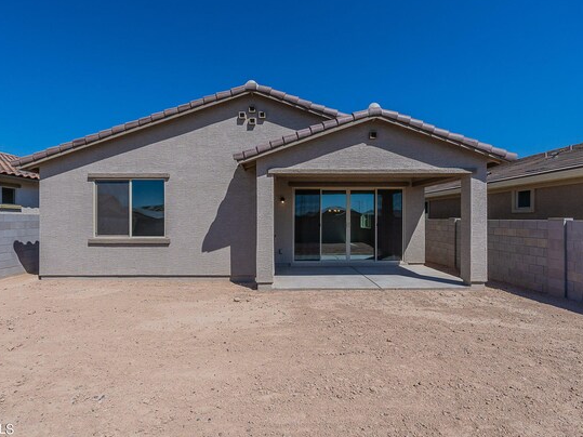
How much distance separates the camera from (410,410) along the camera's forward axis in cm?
305

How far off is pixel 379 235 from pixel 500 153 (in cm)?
447

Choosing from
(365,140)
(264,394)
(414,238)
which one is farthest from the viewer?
(414,238)

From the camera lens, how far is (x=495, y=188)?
1297cm

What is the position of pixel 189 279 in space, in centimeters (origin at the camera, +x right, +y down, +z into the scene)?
(-280, 168, 877)

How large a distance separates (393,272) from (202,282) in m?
5.56

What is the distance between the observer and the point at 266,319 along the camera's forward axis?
563 cm

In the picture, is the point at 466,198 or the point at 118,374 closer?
the point at 118,374

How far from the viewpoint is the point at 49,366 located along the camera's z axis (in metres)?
3.81

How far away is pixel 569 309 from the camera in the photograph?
629 cm

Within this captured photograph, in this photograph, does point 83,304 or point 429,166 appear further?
point 429,166

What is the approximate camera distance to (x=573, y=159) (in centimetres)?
1108

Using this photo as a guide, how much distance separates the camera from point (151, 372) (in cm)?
370

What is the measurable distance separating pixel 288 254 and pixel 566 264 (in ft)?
23.1

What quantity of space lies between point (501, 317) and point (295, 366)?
13.6ft

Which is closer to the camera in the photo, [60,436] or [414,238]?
[60,436]

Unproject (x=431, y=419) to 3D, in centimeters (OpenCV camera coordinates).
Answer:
(125, 180, 292)

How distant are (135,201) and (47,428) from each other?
678cm

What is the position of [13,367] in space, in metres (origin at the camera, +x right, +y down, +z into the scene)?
(-3.35, 1.79, 3.78)

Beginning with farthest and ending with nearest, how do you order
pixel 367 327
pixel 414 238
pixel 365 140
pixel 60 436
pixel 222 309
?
pixel 414 238 → pixel 365 140 → pixel 222 309 → pixel 367 327 → pixel 60 436

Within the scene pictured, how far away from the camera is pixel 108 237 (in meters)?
8.64

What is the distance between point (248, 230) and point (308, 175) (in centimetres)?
238

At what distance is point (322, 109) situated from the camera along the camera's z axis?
9340mm
